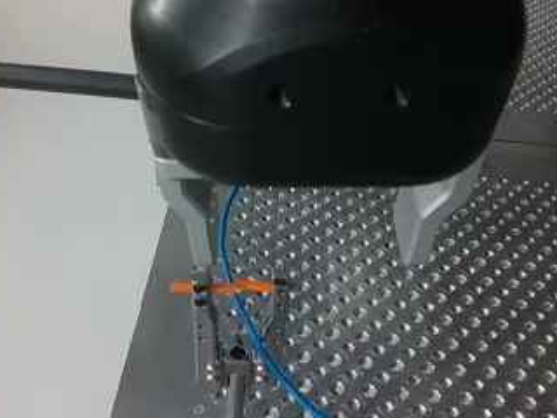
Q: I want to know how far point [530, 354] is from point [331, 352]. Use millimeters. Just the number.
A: 135
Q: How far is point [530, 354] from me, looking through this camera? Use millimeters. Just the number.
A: 358
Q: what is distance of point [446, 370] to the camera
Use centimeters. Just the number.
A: 34.3
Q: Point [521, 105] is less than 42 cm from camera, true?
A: no
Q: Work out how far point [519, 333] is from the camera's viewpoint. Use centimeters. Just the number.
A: 37.1
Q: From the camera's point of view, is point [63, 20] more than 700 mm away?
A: yes
